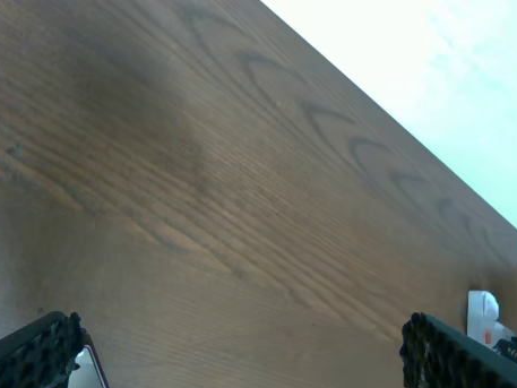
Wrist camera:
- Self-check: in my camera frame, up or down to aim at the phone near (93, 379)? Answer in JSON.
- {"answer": "down"}
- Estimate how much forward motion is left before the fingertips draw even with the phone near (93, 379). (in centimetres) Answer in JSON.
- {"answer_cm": 13.3}
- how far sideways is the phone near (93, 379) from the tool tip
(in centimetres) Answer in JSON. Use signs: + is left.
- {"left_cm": 12.1}
